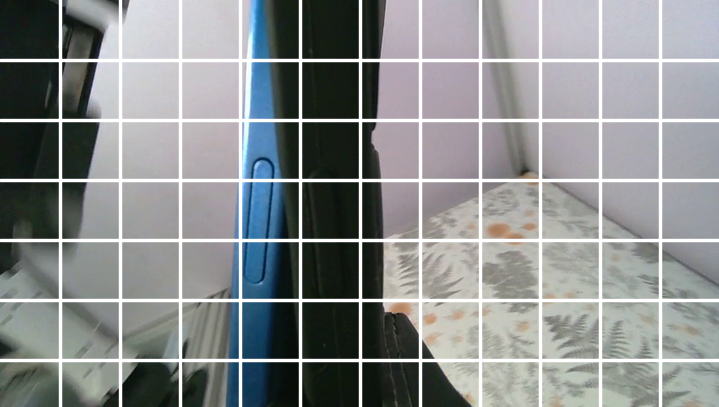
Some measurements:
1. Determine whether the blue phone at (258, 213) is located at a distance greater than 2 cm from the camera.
yep
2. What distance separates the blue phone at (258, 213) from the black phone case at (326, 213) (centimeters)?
It's about 1.2 cm.
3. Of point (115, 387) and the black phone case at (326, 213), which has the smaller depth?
The black phone case at (326, 213), I think.
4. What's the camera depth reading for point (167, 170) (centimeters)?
Maybe 68.5 cm.
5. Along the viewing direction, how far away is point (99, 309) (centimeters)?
About 80.4 cm from the camera.
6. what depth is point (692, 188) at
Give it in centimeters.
I'd say 43.1 cm.
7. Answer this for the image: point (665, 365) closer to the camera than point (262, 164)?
nope
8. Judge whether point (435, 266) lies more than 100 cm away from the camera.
nope
